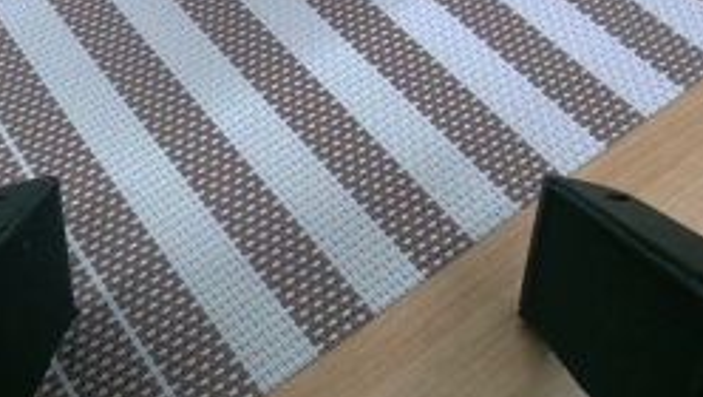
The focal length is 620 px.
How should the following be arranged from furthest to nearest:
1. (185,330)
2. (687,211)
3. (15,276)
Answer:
(687,211) → (185,330) → (15,276)

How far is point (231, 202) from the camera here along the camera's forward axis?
11.1 cm

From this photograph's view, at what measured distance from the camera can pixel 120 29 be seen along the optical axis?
129mm

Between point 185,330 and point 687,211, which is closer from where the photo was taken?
point 185,330

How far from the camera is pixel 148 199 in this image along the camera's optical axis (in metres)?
0.110

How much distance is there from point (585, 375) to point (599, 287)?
1.3 cm

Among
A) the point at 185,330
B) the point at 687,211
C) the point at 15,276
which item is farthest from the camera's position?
the point at 687,211

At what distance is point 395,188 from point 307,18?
0.147ft

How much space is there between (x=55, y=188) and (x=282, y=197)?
0.136ft

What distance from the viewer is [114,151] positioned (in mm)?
114

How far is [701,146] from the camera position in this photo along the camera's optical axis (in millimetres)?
128

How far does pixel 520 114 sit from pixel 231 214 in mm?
60

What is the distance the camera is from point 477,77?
0.131 metres

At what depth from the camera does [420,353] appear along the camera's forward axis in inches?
4.01

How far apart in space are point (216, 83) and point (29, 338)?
6.6cm

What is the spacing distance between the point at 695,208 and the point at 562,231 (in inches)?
1.83

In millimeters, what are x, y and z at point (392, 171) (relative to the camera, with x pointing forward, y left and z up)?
(118, -7, 5)

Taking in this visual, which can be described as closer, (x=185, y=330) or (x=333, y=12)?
(x=185, y=330)

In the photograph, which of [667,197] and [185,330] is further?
[667,197]

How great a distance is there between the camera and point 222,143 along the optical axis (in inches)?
4.62

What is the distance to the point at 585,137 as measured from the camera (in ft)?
0.414

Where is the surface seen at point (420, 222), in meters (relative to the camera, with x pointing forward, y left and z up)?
(0.113, -0.012, -0.004)

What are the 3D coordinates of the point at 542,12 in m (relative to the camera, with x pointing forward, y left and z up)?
(0.141, -0.040, 0.039)
